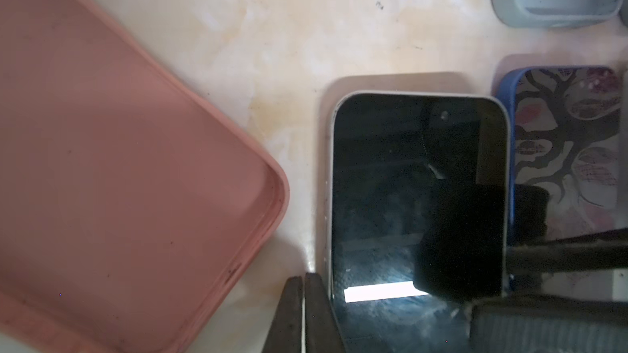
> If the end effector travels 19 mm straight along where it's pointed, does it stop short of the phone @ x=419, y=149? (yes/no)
Yes
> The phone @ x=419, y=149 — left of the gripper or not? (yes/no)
No
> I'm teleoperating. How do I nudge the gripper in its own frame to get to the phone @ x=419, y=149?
46 mm to the right, then 37 mm up, then 31 mm forward
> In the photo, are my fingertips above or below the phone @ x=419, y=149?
Below
